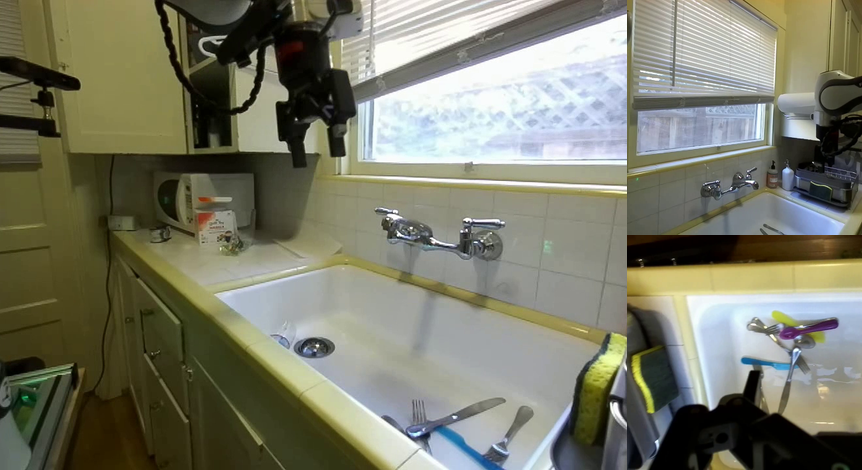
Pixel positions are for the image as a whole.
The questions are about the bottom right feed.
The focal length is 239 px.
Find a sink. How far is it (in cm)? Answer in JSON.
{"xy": [861, 343], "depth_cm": 63.7}
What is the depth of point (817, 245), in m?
1.157
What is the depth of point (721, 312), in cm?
61.3
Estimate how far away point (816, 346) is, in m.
0.660
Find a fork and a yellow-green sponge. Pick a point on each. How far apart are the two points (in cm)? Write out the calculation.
Fork: pixel (803, 364), depth ≈ 68.7 cm
Yellow-green sponge: pixel (654, 378), depth ≈ 46.9 cm
Gap across the image ≈ 31.4 cm
Depth gap = 68.7 - 46.9 = 21.8 cm
Straight-line distance = √(gap across the image² + depth gap²) = √(31.4² + 21.8²) = 38.2 cm
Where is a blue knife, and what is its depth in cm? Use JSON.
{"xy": [766, 362], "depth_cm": 70.2}
